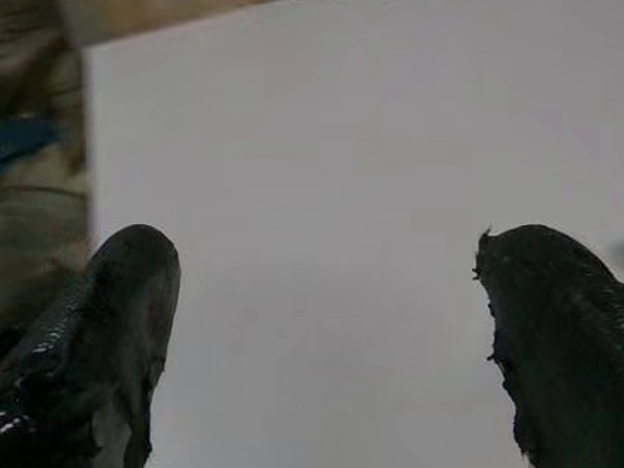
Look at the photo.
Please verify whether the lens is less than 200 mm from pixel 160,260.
yes
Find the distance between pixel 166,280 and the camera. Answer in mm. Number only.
96
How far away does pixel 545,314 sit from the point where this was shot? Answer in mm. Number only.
79
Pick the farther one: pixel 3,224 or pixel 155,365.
pixel 3,224
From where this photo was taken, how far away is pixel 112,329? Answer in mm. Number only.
73
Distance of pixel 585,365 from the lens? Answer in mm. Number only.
70
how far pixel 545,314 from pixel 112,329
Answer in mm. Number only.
57
